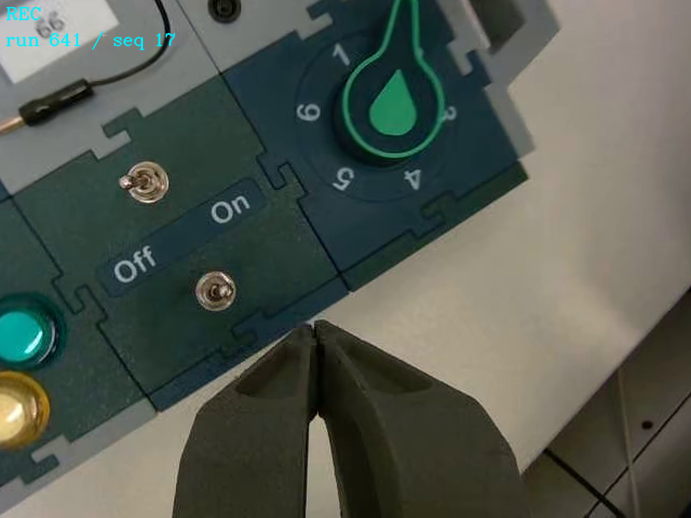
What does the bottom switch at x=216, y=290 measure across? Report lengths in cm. about 1.7 cm
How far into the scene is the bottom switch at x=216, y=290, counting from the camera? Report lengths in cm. about 19.5 cm
